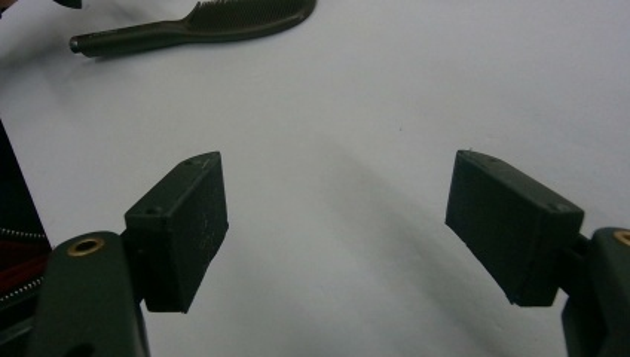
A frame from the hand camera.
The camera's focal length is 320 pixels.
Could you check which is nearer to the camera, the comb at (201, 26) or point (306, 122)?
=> Point (306, 122).
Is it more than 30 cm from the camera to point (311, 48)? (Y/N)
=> N.
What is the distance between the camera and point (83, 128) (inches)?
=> 9.9 in.
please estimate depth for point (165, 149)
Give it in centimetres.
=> 21.2 cm.
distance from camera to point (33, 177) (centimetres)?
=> 24.0 cm.
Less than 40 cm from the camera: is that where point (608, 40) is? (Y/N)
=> Y.
